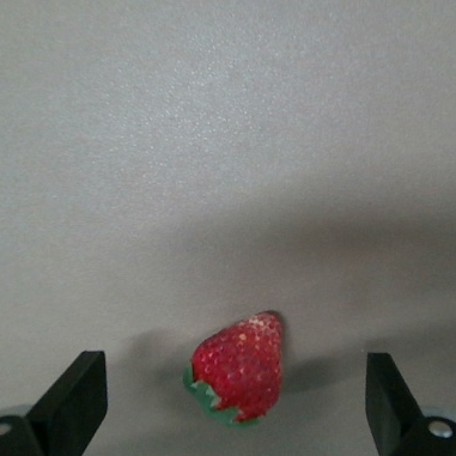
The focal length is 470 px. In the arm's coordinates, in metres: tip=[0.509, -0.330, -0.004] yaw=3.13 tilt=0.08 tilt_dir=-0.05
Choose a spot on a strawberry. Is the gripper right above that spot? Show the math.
Strawberry: pixel (233, 370)
Where the gripper would land: (236, 365)
Error right in the image ≈ 0.003 m
Error up in the image ≈ 0.009 m
Image right, in the arm's axes = (cos(yaw), sin(yaw)) = (cos(3.13), sin(3.13)) = (-1.000, 0.012)
Image up, in the arm's axes = (-sin(yaw), cos(yaw)) = (-0.012, -1.000)
Move = error right × image right + error up × image up = 0.003 × (-1.000, 0.012) + 0.009 × (-0.012, -1.000) = (-0.003, -0.009) m
Target = tip + move = (0.509, -0.330) + (-0.003, -0.009) = (0.506, -0.339) m
Length of the move = √((-0.003)² + (-0.009)²) = 0.009 m
Lined up (within 0.02 m)? 0.009 < 0.02, so yes
